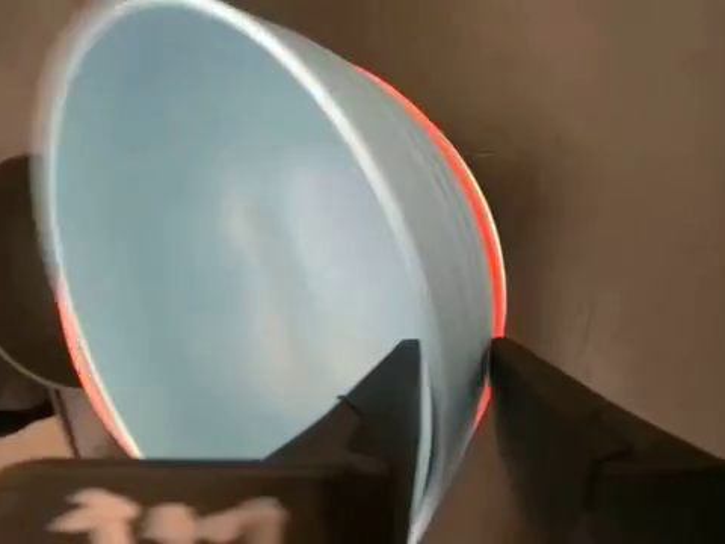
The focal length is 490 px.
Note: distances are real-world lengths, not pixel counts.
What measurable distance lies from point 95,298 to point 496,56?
0.242 meters

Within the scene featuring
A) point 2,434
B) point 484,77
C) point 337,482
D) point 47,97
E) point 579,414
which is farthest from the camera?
point 2,434

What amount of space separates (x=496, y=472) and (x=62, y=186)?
1.023 ft

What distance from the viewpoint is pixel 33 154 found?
0.318 m

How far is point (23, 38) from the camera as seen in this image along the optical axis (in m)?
0.373

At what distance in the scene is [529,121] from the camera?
11.08 inches

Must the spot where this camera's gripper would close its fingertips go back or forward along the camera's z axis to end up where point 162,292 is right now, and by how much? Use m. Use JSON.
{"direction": "forward", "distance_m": 0.066}

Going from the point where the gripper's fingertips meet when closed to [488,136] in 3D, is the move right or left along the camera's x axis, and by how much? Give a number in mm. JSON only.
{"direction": "right", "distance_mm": 56}

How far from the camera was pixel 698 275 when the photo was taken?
10.66 inches

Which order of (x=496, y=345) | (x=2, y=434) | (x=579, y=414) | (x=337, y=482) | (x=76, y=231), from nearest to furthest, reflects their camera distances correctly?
(x=337, y=482) → (x=579, y=414) → (x=496, y=345) → (x=76, y=231) → (x=2, y=434)

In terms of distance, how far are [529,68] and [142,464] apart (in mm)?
296

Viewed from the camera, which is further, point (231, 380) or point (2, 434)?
point (2, 434)

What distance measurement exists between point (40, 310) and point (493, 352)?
0.361 m

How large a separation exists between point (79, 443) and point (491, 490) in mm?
363

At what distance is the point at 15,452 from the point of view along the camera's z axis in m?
0.484

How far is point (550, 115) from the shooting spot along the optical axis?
27.7 centimetres

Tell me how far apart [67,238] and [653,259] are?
29.2 centimetres

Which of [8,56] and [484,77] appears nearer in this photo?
[484,77]

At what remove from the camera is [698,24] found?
0.801 ft

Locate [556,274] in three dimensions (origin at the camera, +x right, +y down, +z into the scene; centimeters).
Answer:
(12.3, 0.1, 29.6)

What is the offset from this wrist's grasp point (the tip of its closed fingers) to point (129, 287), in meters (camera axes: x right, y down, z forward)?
(-0.099, -0.014, 0.063)

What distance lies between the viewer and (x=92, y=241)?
0.163 meters

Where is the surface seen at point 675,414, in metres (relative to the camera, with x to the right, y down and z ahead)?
(0.202, 0.092, 0.292)

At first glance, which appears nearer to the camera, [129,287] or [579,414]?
[579,414]

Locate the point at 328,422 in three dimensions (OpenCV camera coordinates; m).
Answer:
(-0.005, 0.021, 0.067)

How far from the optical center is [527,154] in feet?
0.937

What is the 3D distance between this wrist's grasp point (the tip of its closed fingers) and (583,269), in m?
0.218
